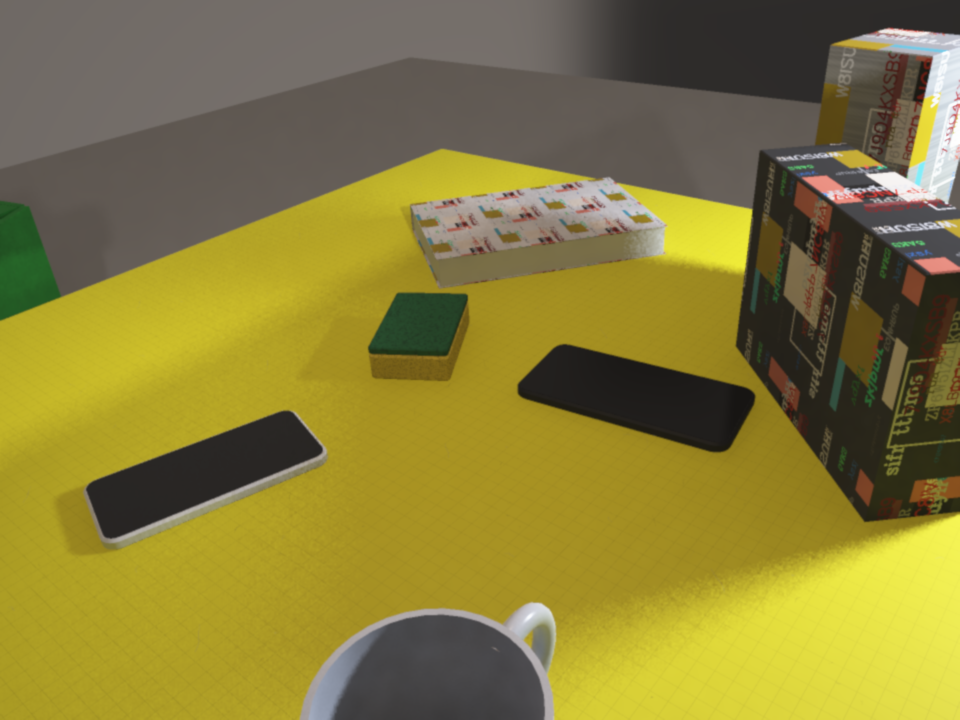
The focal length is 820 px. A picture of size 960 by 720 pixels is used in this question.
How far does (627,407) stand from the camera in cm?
55.7

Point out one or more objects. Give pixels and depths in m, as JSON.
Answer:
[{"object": "book", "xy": [533, 231], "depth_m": 0.780}, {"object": "sponge", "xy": [420, 336], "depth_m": 0.618}]

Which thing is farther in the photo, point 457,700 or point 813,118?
point 813,118

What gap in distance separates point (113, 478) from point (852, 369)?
0.453 m

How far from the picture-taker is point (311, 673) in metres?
0.394

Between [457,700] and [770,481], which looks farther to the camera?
[770,481]

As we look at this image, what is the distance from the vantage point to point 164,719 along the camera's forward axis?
0.377m

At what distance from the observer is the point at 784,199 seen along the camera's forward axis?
0.523 metres

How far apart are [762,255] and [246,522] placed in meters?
0.384

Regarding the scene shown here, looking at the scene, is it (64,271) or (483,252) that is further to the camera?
(64,271)

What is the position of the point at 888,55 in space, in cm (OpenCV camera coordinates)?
(26.7, -19.9, 53.3)

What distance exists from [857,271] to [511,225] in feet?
1.321

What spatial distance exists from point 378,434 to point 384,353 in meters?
0.073

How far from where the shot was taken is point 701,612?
0.413 metres

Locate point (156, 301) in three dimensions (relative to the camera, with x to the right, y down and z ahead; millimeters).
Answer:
(-302, -55, 761)

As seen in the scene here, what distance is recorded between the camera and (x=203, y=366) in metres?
0.653

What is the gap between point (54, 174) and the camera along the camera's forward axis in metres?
4.263

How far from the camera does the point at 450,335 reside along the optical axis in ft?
2.022
